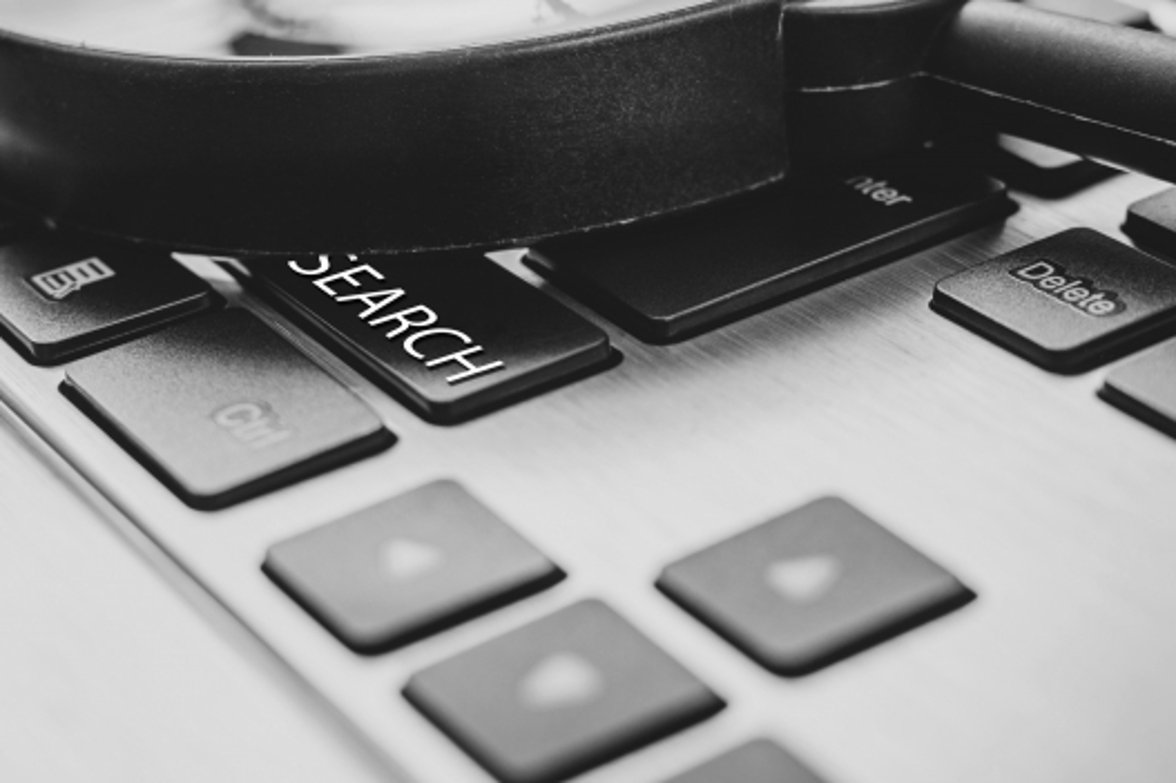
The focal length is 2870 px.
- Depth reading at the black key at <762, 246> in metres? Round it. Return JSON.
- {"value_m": 0.19}
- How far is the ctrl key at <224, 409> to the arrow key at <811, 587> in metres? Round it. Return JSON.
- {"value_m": 0.04}
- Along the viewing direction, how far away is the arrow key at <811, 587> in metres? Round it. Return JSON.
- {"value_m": 0.16}
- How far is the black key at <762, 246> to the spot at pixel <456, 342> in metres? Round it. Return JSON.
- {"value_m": 0.02}
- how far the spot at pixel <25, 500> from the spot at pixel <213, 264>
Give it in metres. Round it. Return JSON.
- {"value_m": 0.03}
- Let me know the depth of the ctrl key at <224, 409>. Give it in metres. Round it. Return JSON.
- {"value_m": 0.18}
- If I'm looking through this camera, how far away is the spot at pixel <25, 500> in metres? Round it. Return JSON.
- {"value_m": 0.18}
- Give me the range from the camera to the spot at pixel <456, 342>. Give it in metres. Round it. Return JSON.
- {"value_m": 0.19}
